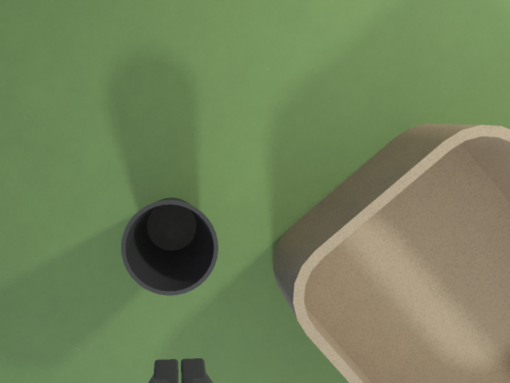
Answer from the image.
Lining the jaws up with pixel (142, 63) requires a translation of 2.6 centimeters to the left and 12.2 centimeters up.
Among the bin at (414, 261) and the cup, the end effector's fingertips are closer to the cup.
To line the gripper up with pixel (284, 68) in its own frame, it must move 11.8 centimeters up.
